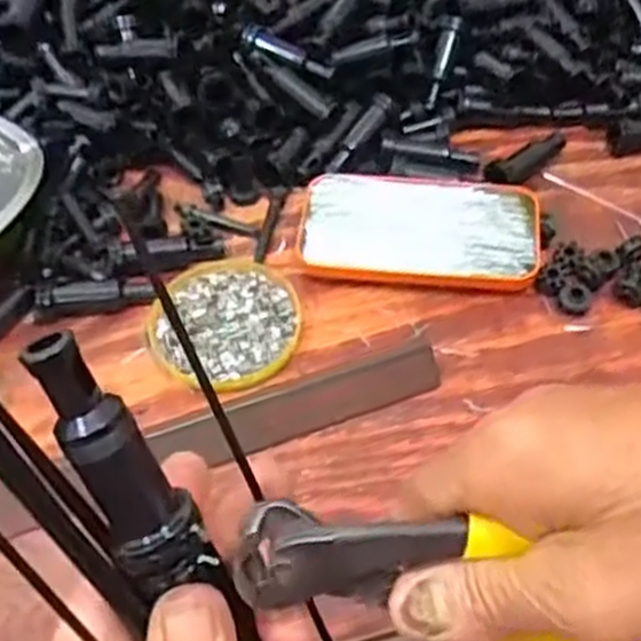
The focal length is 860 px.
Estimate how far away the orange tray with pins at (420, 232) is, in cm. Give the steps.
Edges: (299, 223), (540, 240)
Physical size ≈ 14.8 cm
Size in pixels = √((540 - 299)² + (240 - 223)²) = 242 px
Distance = focal length × physical size / size in pixels = 860 × 14.8 / 242 = 52.6 cm
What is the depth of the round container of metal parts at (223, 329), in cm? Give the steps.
Edges: (145, 327), (301, 327)
Physical size ≈ 9.0 cm
Size in pixels = 301 - 145 = 156 px
Distance = focal length × physical size / size in pixels = 860 × 9.0 / 156 = 49.6 cm
